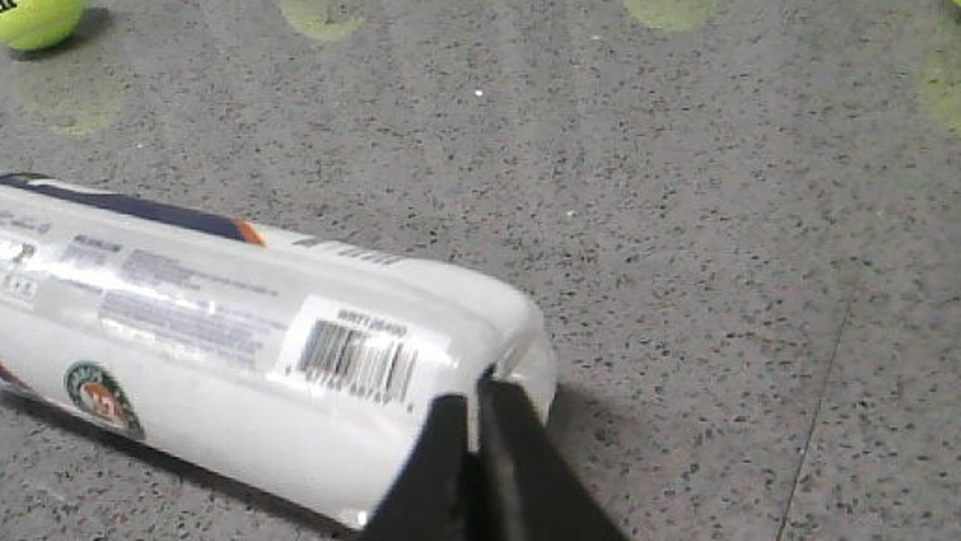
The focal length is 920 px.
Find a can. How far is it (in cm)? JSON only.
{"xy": [275, 357], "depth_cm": 24.2}
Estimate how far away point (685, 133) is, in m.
0.399
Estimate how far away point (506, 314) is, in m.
0.237
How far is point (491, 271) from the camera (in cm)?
35.1
